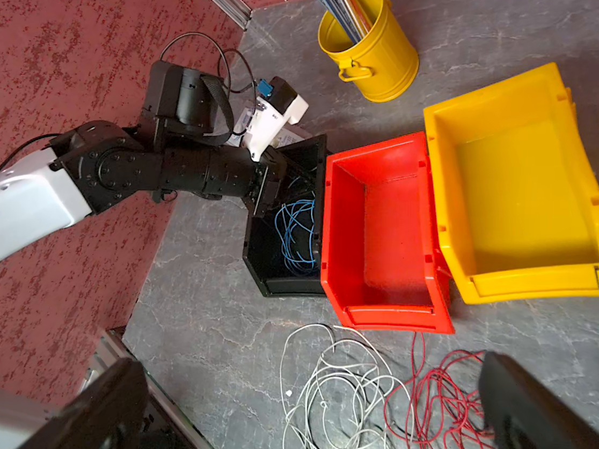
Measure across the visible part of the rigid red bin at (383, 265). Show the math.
Physical size ≈ 12.3 cm
Edges: (322, 252), (436, 233)
Size in pixels = √((436 - 322)² + (252 - 233)²) = 116 px
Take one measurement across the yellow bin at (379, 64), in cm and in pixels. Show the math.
Physical size ≈ 8.8 cm
Edges: (339, 65), (400, 26)
Size in pixels = √((400 - 339)² + (65 - 26)²) = 72 px
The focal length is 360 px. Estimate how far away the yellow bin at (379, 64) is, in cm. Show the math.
Depth = focal length × physical size / size in pixels = 360 × 8.8 / 72 = 44.0 cm
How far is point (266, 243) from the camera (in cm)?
49.6
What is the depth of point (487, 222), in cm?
37.8
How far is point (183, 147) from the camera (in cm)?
38.4
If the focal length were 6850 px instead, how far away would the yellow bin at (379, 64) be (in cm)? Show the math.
Depth = focal length × physical size / size in pixels = 6850 × 8.8 / 72 = 837.2 cm
